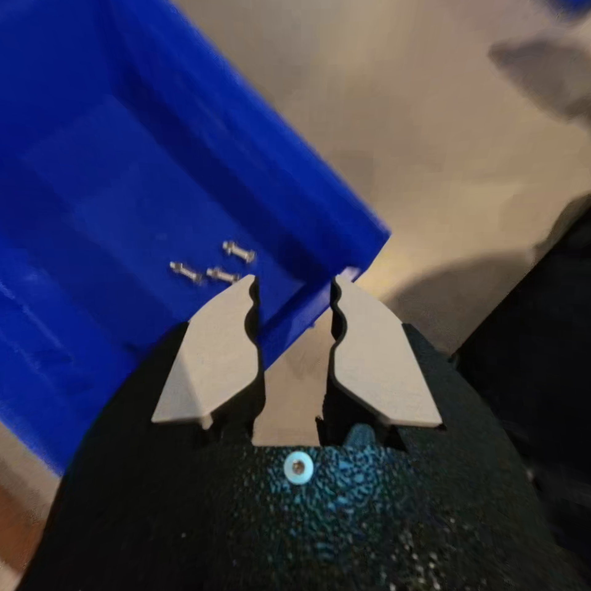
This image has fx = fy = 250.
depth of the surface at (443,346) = 262 millimeters
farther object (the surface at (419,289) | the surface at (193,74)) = the surface at (419,289)
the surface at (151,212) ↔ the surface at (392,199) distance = 246 millimeters
